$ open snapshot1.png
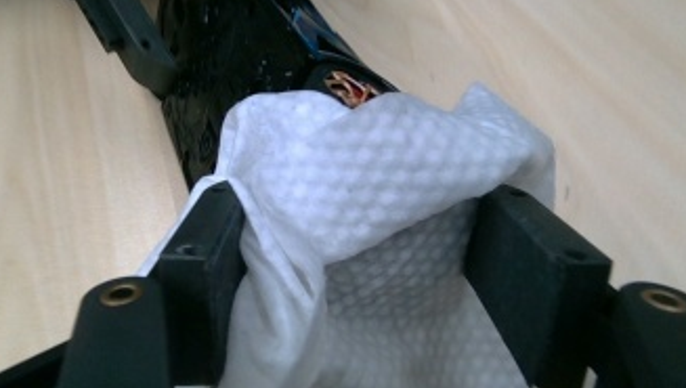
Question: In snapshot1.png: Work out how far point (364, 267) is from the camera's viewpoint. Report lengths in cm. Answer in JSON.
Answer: {"answer_cm": 8.6}

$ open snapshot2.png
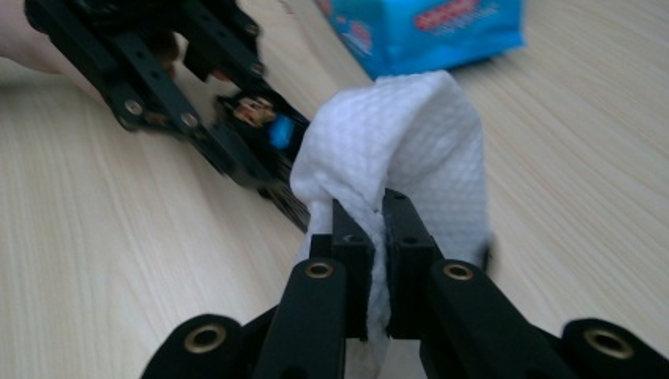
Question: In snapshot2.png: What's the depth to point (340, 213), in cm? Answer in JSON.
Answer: {"answer_cm": 8.8}

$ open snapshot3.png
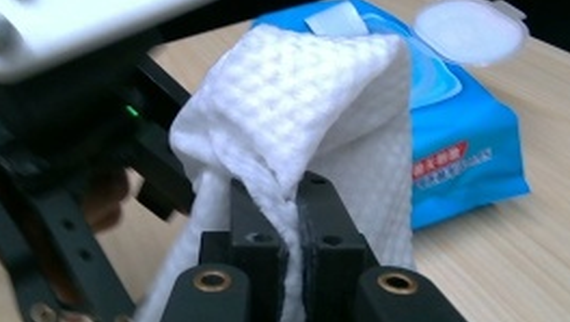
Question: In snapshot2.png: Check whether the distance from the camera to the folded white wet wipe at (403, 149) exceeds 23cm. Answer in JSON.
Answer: {"answer": false}

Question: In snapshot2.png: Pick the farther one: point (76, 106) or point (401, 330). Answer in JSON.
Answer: {"answer": "point (76, 106)"}

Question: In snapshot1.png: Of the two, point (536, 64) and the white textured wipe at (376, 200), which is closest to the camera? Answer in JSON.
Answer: {"answer": "white textured wipe at (376, 200)"}

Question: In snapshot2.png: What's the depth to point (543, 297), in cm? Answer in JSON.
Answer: {"answer_cm": 17.8}

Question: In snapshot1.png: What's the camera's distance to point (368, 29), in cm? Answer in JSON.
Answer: {"answer_cm": 19.7}

